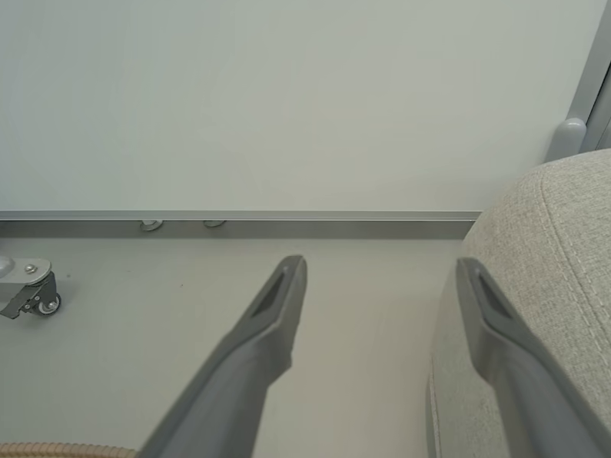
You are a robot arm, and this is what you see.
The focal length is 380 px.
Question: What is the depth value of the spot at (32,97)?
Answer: approx. 21 in

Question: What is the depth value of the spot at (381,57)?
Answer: approx. 17 in

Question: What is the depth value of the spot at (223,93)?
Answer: approx. 19 in

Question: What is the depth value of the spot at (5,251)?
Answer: approx. 29 in

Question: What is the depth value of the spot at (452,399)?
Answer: approx. 9 in

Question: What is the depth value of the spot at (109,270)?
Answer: approx. 26 in

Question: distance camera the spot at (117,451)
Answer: approx. 12 in

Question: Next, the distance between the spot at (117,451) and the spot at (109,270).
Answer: approx. 16 in

